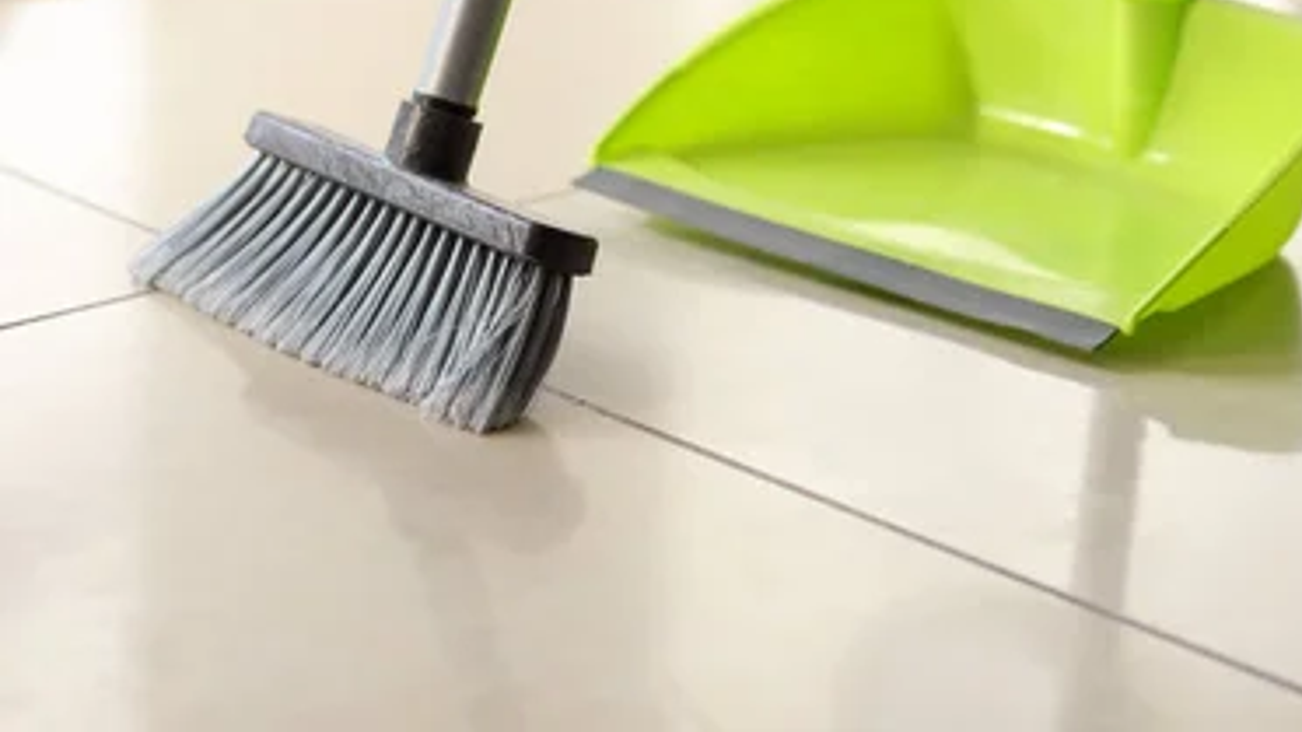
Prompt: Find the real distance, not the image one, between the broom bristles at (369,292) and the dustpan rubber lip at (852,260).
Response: 0.20 m

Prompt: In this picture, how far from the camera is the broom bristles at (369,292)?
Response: 1.80 m

